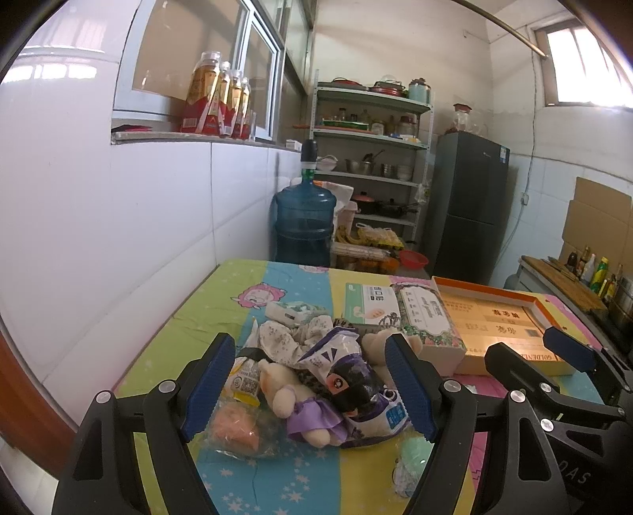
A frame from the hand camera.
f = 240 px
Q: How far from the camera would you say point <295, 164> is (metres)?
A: ~1.448m
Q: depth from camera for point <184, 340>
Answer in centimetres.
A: ~29.2cm
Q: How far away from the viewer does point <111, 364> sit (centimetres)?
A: ~20.7cm
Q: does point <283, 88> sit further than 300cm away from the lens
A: no
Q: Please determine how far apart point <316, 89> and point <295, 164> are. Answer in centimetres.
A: ~81.0cm
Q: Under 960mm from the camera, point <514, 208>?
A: no
